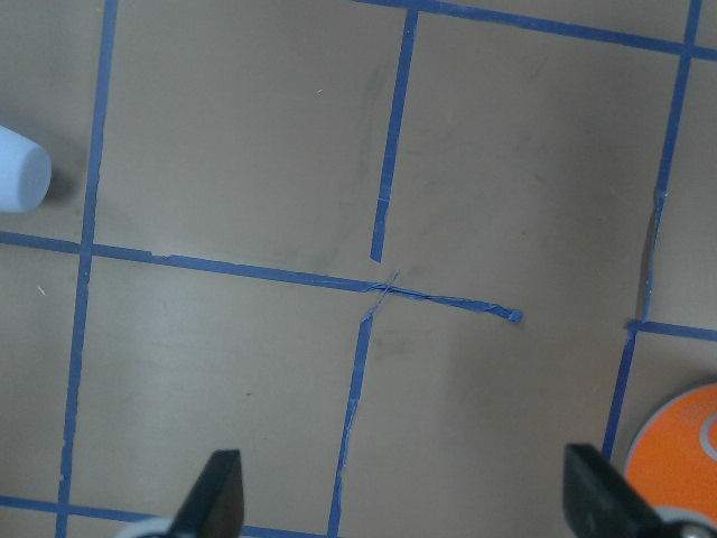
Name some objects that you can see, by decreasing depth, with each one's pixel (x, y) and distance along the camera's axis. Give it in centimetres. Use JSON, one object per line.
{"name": "orange disc", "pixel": [672, 461], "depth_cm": 46.5}
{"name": "white cylinder", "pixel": [25, 167], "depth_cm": 37.8}

